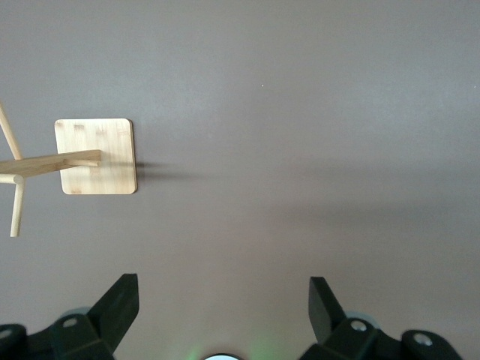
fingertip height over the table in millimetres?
469
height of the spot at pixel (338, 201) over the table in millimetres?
0
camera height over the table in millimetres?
620
